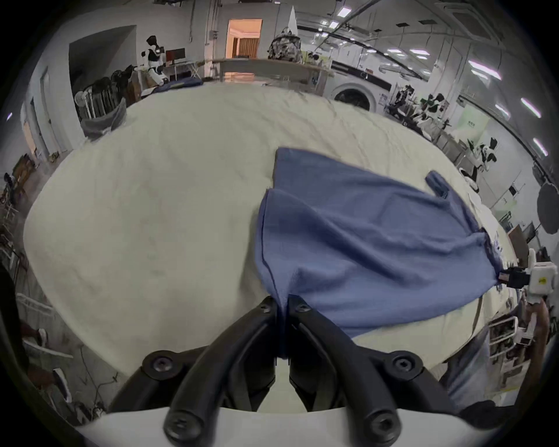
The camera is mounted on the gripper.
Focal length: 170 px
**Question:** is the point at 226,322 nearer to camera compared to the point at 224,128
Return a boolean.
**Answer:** True

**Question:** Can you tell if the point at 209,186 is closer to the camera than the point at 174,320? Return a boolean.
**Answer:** False

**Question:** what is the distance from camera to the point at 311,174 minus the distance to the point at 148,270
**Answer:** I'd say 0.105 m.

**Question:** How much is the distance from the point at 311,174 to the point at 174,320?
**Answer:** The distance is about 0.264 m.

